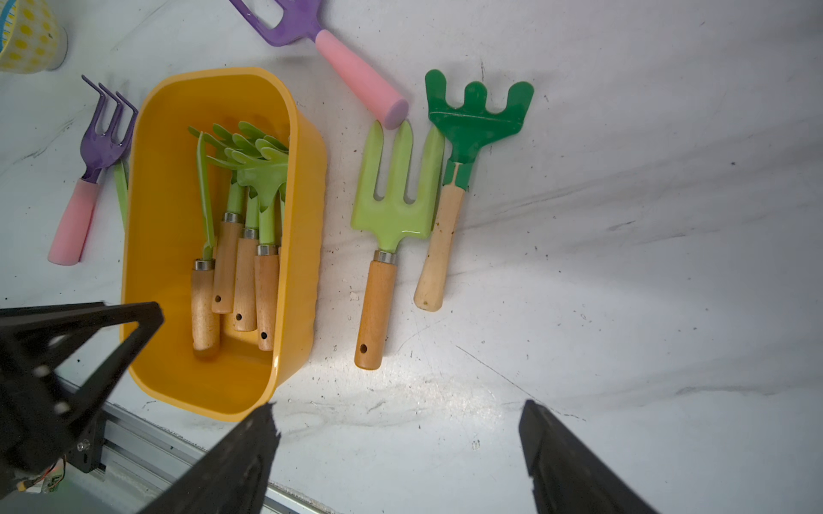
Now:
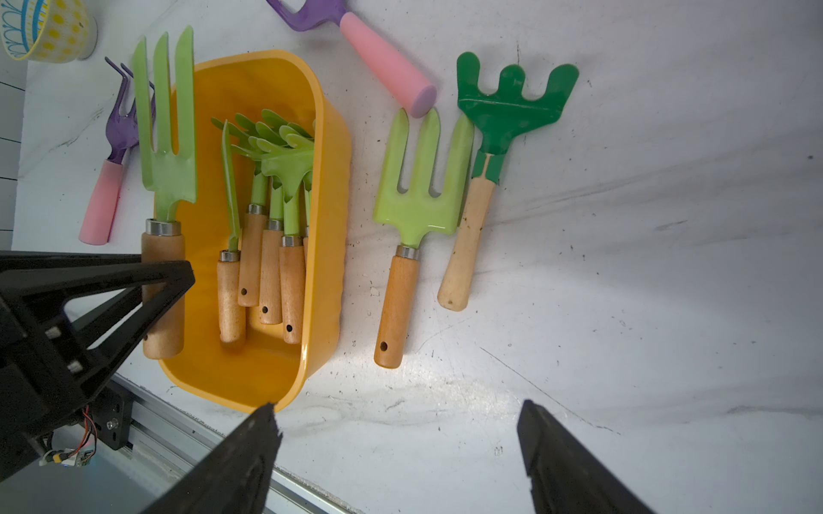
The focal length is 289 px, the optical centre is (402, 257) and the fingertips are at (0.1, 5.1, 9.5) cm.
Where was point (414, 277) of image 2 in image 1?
[392, 280]
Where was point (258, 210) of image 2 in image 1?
[234, 219]
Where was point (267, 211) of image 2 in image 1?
[243, 220]
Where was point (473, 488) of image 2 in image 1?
[454, 483]
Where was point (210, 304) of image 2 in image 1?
[183, 312]
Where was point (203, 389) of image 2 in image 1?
[176, 398]
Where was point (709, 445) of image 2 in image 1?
[662, 426]
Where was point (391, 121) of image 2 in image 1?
[366, 132]
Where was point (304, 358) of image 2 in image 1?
[275, 365]
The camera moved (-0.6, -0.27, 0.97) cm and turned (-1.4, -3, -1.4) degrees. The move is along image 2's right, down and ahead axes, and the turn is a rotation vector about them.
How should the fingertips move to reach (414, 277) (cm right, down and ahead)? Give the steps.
Same point in image 1: (392, 280)
Lens distortion: small
Corrected for the turn = (392, 280) rotated by (1.4, 3, 1.4) degrees = (407, 273)
Disparity in x = 407 − 414 = -7 px, too small to triangulate
Estimated depth ≈ 22.1 cm
Right of the camera ≈ 1.0 cm
Down from the camera ≈ 1.4 cm
From the fingertips = (right, down, depth) − fingertips = (1.0, 1.4, 22.1) − (0.1, 5.1, 9.5) = (0.9, -3.7, 12.6) cm
Would closing now pinch that exact spot? no
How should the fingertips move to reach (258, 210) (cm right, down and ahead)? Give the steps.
Same point in image 1: (234, 219)
Lens distortion: small
Corrected for the turn = (234, 219) rotated by (1.4, 3, 1.4) degrees = (254, 209)
Disparity in x = 254 − 258 = -4 px, too small to triangulate
Estimated depth ≈ 26.4 cm
Right of the camera ≈ -13.1 cm
Down from the camera ≈ -4.0 cm
From the fingertips = (right, down, depth) − fingertips = (-13.1, -4.0, 26.4) − (0.1, 5.1, 9.5) = (-13.2, -9.1, 16.9) cm
Would closing now pinch that exact spot? no
